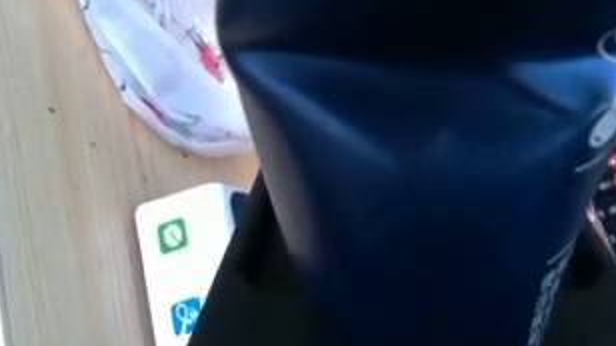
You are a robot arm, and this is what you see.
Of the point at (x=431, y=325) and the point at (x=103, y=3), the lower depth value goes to the point at (x=431, y=325).
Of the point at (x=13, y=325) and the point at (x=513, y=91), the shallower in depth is the point at (x=513, y=91).
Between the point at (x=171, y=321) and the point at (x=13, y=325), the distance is 8.8 cm.
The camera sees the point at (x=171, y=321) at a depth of 36.2 cm.
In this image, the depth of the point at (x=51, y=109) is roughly 36.4 cm.
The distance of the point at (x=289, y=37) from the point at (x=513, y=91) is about 1.8 cm.
